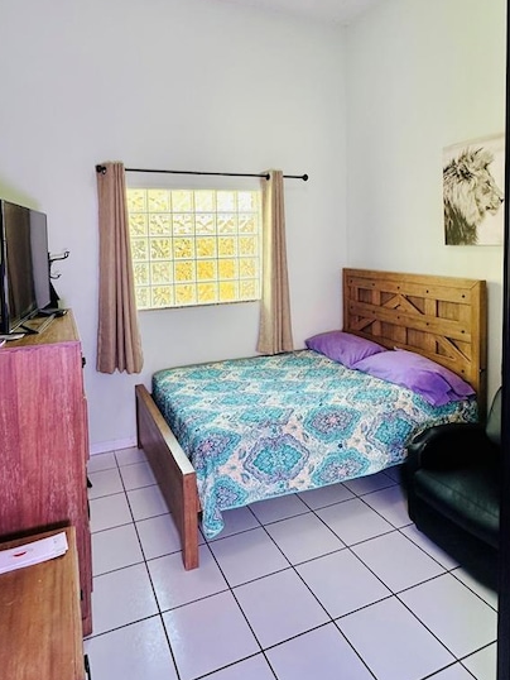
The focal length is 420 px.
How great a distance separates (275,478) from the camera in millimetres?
2337

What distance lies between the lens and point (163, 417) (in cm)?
280

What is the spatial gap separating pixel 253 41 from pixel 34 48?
167 centimetres

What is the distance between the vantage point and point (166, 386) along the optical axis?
2.97m

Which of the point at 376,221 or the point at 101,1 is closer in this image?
the point at 101,1

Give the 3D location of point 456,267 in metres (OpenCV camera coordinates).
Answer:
(1.34, -0.52, 2.86)

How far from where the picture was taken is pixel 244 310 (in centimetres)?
355

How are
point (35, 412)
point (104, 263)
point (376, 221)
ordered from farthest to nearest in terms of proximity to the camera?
point (376, 221) → point (104, 263) → point (35, 412)

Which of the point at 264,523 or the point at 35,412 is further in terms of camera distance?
the point at 264,523

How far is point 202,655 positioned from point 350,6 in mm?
4160

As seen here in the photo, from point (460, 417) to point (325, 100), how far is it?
271 cm

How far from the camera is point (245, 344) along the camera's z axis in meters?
3.62

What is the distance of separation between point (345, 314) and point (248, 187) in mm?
1470

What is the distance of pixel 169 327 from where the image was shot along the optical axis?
10.8 feet

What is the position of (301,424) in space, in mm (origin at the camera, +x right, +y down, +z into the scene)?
(238, 418, 2427)

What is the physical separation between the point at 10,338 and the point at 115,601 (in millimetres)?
1245

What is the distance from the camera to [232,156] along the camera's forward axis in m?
3.17

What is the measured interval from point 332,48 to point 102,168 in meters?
2.32

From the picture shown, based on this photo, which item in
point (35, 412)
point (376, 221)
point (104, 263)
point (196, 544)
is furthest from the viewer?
point (376, 221)

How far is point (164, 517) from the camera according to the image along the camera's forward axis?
101 inches

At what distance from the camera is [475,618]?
6.58 ft

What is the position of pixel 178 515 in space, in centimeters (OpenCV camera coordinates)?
(-39, 83, 226)

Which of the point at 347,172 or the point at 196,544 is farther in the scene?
the point at 347,172
